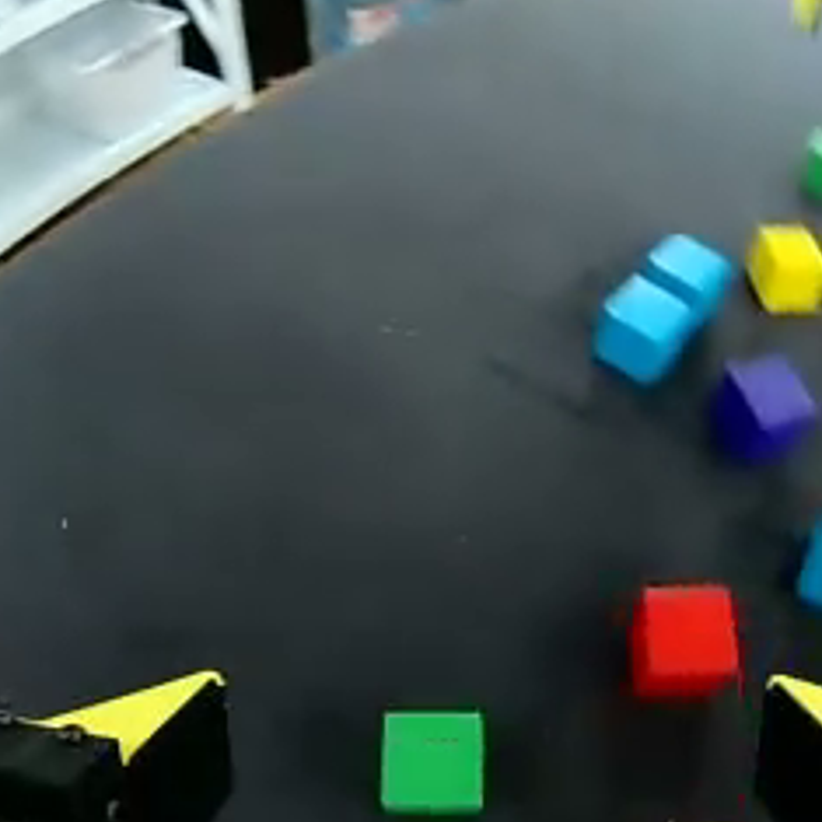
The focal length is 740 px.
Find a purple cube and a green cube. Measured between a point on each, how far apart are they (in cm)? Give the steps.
Purple cube: pixel (764, 411), depth ≈ 28.6 cm
Green cube: pixel (431, 750), depth ≈ 20.6 cm
Difference across the image ≈ 16.5 cm
Depth difference = 28.6 - 20.6 = 8.0 cm
Straight-line distance = √(difference across the image² + depth difference²) = √(16.5² + 8.0²) = 18.3 cm
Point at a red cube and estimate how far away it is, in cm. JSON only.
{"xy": [687, 627], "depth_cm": 23.1}
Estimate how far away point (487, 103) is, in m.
0.479
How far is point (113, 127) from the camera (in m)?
1.432
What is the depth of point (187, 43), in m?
1.680
